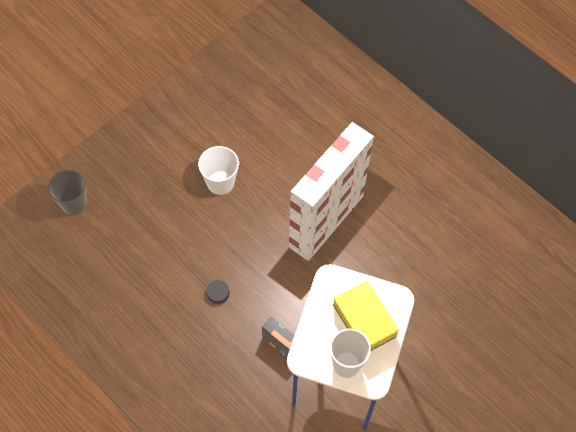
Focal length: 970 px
From where the picture was taken, the cup located at (219, 169) is about 2.18 meters away.
Along the optical axis, the cap located at (218, 292) is offset behind the sponge located at (365, 314) by 0.34 meters.
The straight-line distance between the sponge located at (365, 314) and the cup located at (219, 169) is 0.62 meters.
The camera's distance to the spot at pixel (7, 400) is greater than its distance to the spot at pixel (207, 148) by 0.69 meters.
Comparing the spot at pixel (58, 121) and the box located at (277, 336), the more distant object is the spot at pixel (58, 121).
The distance from the camera to the spot at pixel (213, 175) is 2.18 meters.
